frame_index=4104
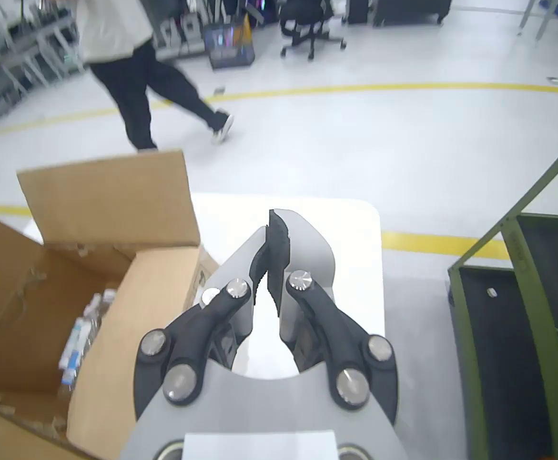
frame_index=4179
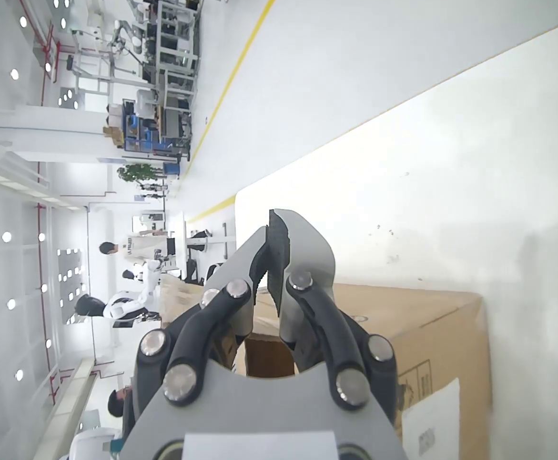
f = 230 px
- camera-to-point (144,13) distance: 3.5 m
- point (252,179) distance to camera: 2.2 m
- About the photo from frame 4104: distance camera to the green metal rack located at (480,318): 0.8 m
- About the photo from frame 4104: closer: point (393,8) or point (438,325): point (438,325)
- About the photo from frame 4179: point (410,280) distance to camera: 0.3 m
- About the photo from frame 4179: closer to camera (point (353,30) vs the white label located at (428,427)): the white label located at (428,427)
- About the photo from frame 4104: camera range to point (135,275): 0.3 m
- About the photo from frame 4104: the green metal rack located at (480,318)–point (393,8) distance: 3.3 m
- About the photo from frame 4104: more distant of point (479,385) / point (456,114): point (456,114)
